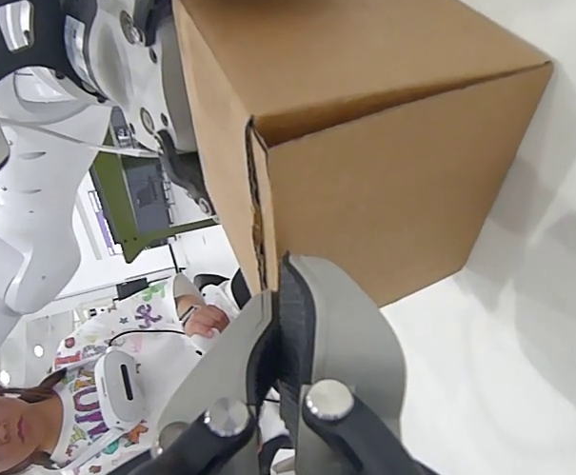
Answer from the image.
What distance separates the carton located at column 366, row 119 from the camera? That's 10.5 cm.
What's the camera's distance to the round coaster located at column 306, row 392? I don't see the round coaster anywhere in the frame.
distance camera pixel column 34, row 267 I'd estimate 46.3 cm.
